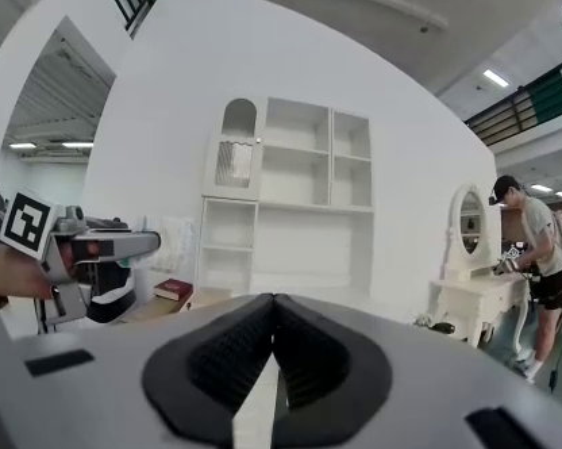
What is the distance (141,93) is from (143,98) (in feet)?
0.186

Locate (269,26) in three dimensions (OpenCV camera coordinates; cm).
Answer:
(-9.6, -174.4, 132.1)

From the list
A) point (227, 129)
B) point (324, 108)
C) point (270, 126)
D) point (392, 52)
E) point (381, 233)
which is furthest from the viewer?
point (392, 52)

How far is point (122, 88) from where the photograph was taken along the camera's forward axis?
3.900 feet

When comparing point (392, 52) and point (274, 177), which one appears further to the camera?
point (392, 52)

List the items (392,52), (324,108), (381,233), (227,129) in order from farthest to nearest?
(392,52)
(381,233)
(324,108)
(227,129)

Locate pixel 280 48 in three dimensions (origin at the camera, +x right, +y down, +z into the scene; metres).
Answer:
(0.000, -1.448, 1.323)

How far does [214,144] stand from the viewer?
989 mm

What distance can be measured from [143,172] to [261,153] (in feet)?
2.829

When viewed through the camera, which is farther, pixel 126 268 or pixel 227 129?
pixel 227 129

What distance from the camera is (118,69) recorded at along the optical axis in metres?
1.209

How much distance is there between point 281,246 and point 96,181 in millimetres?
1446

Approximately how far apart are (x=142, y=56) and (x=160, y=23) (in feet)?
1.476

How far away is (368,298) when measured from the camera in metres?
1.118

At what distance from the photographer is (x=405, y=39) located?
3054 mm

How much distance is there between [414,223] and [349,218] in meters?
0.572

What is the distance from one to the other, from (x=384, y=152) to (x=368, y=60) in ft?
3.099

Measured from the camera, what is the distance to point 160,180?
122.5cm

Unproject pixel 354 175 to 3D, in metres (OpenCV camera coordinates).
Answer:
(0.515, -0.336, 1.347)

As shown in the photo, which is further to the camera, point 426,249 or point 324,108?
point 426,249

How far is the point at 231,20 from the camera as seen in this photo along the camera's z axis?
4.192ft

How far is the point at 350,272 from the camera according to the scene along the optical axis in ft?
4.525

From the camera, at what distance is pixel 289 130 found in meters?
1.312
